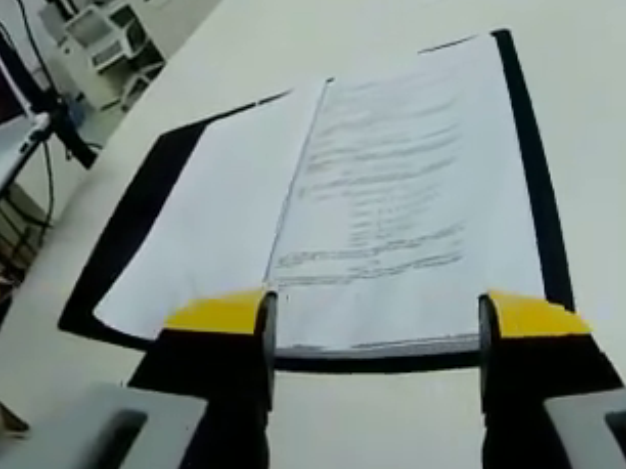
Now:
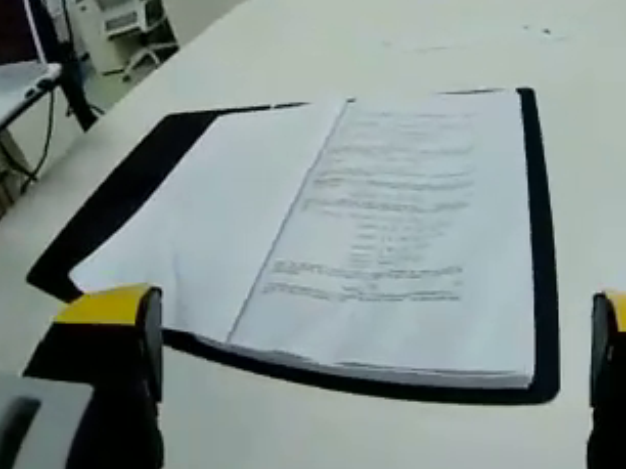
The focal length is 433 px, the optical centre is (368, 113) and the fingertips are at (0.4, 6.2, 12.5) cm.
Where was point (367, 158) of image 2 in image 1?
[353, 134]
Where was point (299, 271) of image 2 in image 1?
[303, 261]
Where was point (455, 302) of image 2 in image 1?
[457, 262]
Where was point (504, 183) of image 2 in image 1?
[490, 129]
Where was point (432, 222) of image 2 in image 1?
[425, 184]
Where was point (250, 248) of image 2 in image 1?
[254, 249]
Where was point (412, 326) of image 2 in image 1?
[418, 295]
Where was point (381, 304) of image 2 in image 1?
[385, 278]
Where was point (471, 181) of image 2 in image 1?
[458, 134]
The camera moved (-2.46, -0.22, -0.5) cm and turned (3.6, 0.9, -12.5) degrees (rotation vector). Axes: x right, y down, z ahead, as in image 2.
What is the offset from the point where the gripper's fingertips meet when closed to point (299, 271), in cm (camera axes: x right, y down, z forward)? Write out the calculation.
Match in image 1: (303, 261)
Lens distortion: small
Without the rotation = (303, 261) rotated by (-3.6, -0.9, 12.5) degrees = (260, 273)
Shift in x = 260 - 299 = -39 px
Pixels from centre = 260 - 368 = -108 px
Depth = (focal length * move right - pixels from centre * move ahead) / shift = (433 * (-2.46) - (-108) * (-0.5)) / (-39) = (-1065.18 - 54) / (-39) = -1119.18 / (-39) = 28.7 cm
Right of the camera ~ -4.8 cm
Down from the camera ~ 11.0 cm
From the fingertips = (right, down, depth) - fingertips = (-4.8, 11.0, 28.7) - (0.4, 6.2, 12.5) = (-5.2, 4.8, 16.2) cm
Is that point where the fingertips would close? no
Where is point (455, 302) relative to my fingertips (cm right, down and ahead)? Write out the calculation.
Match in image 1: (457, 262)
Lens distortion: too large to triangulate
Estimated depth ~ 23.2 cm
Right of the camera ~ 5.1 cm
Down from the camera ~ 11.0 cm
From the fingertips = (right, down, depth) - fingertips = (5.1, 11.0, 23.2) - (0.4, 6.2, 12.5) = (4.7, 4.8, 10.7) cm
Is that point where the fingertips would close? no
